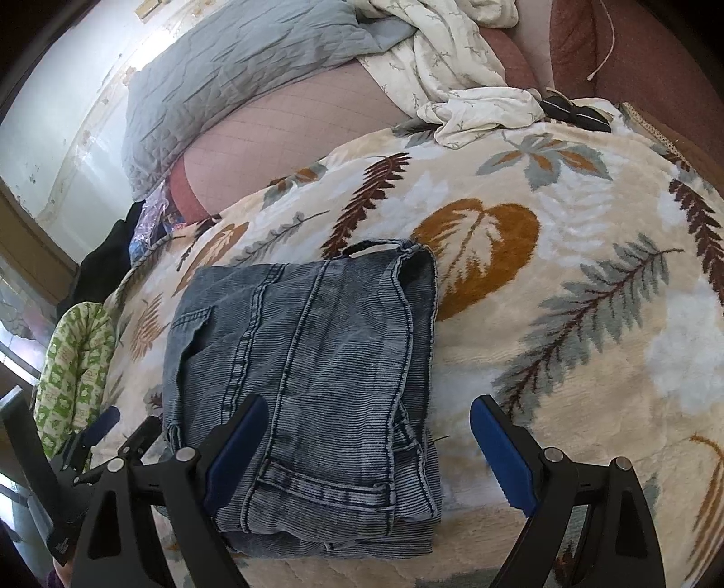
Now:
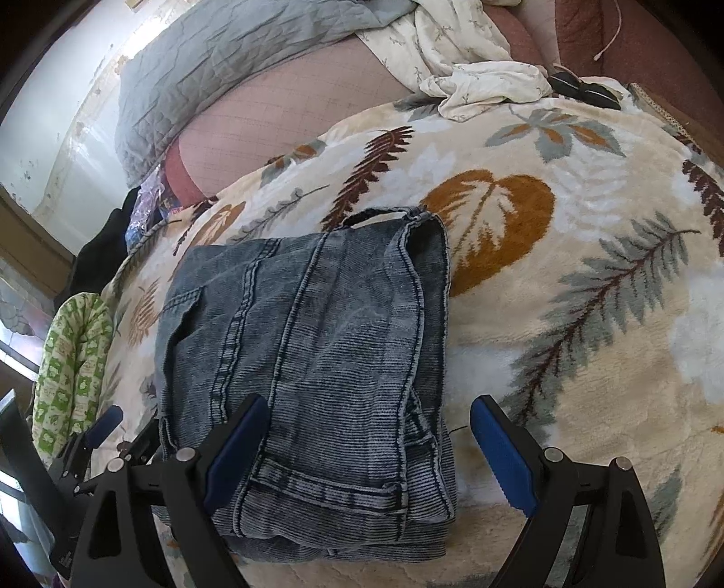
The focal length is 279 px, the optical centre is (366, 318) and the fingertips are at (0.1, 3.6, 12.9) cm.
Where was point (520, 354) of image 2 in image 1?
[501, 373]
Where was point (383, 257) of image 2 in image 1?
[377, 286]
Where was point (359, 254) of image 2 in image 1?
[356, 283]
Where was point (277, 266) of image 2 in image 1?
[282, 291]
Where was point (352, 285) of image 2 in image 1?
[349, 311]
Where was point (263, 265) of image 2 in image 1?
[269, 289]
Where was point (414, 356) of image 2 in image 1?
[403, 375]
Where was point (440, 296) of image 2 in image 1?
[427, 321]
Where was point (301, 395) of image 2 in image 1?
[303, 407]
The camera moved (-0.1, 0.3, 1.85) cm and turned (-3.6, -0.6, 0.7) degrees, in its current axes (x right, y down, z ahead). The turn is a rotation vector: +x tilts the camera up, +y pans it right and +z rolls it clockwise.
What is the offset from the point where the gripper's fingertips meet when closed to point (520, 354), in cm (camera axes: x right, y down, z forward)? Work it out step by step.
Match in image 1: (501, 373)
Lens distortion: too large to triangulate
Estimated depth ≈ 13.4 cm
Right of the camera ≈ 8.4 cm
Down from the camera ≈ 1.9 cm
Offset = (right, down, depth) − fingertips = (8.4, 1.9, 13.4) − (0.1, 3.6, 12.9) = (8.3, -1.7, 0.5) cm
If I closed now, would that point be between the fingertips? no
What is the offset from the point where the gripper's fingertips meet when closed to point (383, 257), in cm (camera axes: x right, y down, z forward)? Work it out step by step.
Match in image 1: (377, 286)
Lens distortion: too large to triangulate
Estimated depth ≈ 15.4 cm
Right of the camera = (x − centre x) × depth ÷ focal length = (383 − 366) × 15.4 ÷ 279 = 0.9 cm
Down from the camera = (y − centre y) × depth ÷ focal length = (257 − 318) × 15.4 ÷ 279 = -3.4 cm
Offset = (right, down, depth) − fingertips = (0.9, -3.4, 15.4) − (0.1, 3.6, 12.9) = (0.8, -7.0, 2.5) cm
If I closed now, would that point be between the fingertips? no
